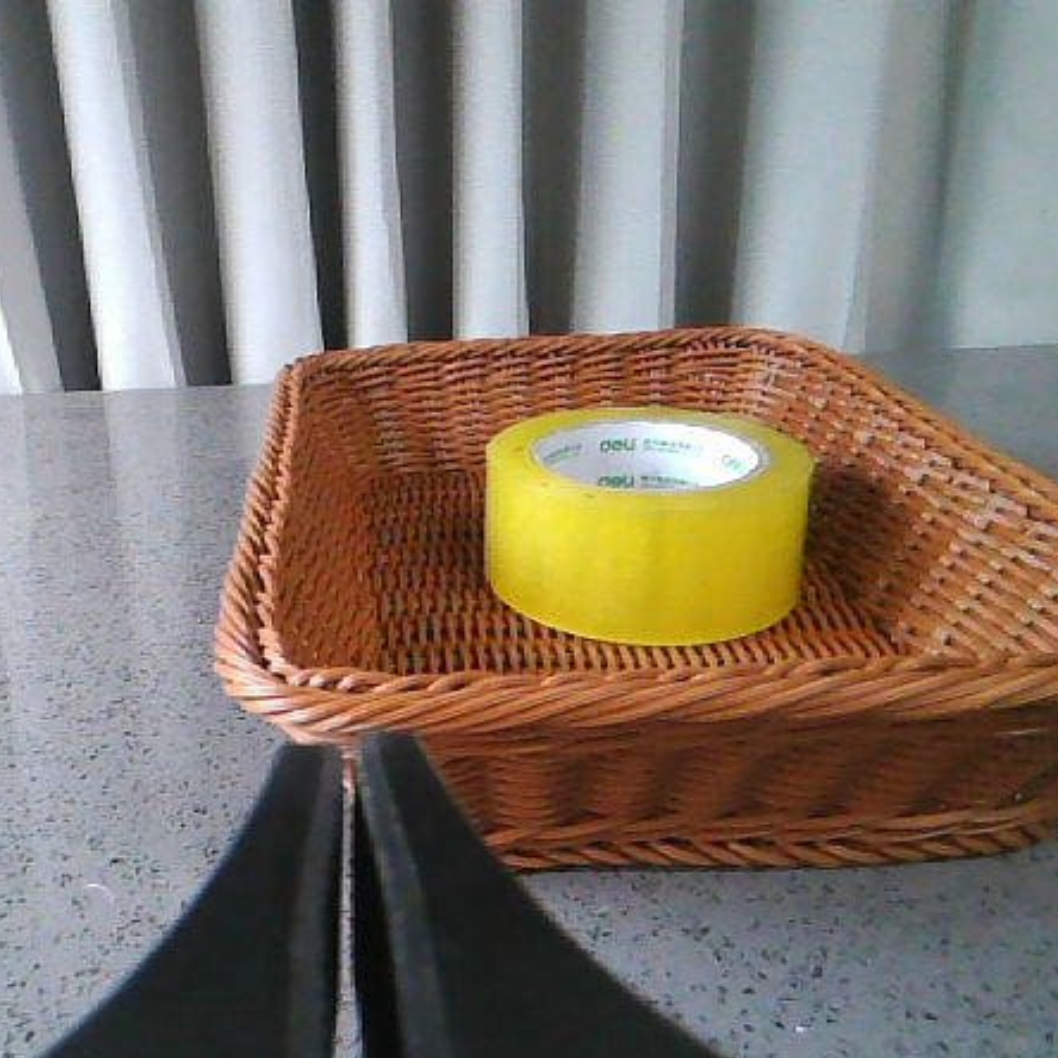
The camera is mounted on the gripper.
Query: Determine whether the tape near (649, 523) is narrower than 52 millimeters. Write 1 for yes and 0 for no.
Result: 0
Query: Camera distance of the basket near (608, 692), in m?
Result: That's 0.251 meters.
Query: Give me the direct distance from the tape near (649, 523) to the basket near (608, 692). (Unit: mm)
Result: Roughly 130 millimeters in a straight line.
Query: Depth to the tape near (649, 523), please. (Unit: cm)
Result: 37.1 centimeters or so.
